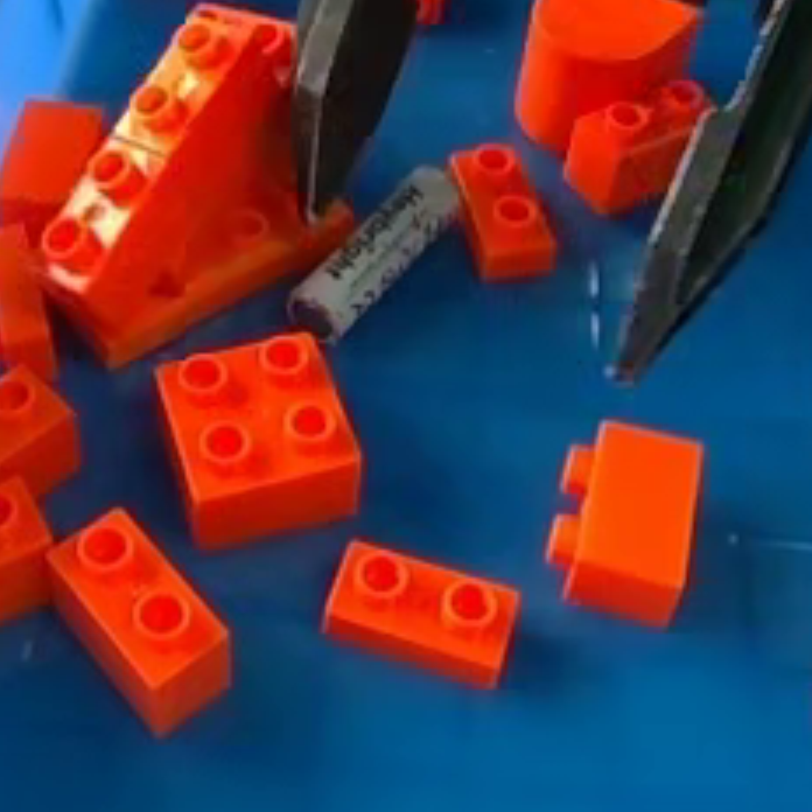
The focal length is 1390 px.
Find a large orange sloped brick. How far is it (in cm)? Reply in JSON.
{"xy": [176, 176], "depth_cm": 24.7}
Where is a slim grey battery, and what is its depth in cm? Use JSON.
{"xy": [379, 253], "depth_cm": 26.2}
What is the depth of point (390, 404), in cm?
25.1
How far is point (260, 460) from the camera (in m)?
0.225
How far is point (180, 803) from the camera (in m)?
0.205
